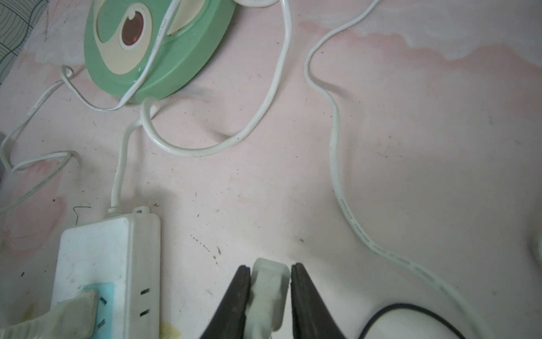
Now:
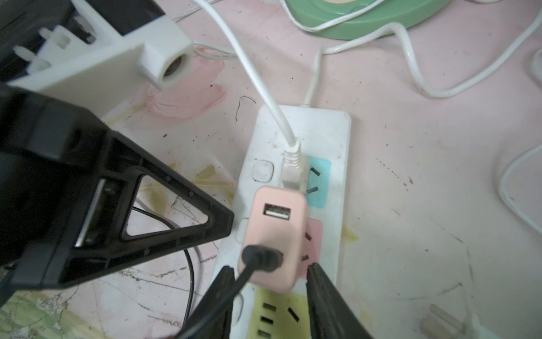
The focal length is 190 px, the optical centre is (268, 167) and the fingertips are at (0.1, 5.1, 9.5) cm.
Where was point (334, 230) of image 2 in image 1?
out of view
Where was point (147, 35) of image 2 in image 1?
out of view
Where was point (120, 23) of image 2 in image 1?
out of view
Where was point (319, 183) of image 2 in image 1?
[105, 314]
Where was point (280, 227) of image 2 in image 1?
out of view
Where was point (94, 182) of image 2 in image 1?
out of view
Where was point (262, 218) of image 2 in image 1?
out of view
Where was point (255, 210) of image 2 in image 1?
out of view
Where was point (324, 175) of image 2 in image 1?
[109, 302]
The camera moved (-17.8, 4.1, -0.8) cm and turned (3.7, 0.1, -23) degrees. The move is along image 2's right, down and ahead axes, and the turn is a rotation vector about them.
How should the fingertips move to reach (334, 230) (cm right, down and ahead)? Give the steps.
In image 1: out of view, so can't triangulate
Depth ≈ 12.5 cm
Right of the camera ≈ 4.3 cm
Down from the camera ≈ 3.8 cm
Offset = (right, down, depth) − fingertips = (4.3, 3.8, 12.5) − (0.1, 5.1, 9.5) = (4.2, -1.3, 3.0) cm
Between the fingers? no
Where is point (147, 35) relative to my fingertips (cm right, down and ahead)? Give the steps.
In image 1: out of view, so can't triangulate
Depth ≈ 10.5 cm
Right of the camera ≈ -6.7 cm
Down from the camera ≈ -6.8 cm
Offset = (right, down, depth) − fingertips = (-6.7, -6.8, 10.5) − (0.1, 5.1, 9.5) = (-6.8, -11.9, 1.0) cm
Between the fingers? no
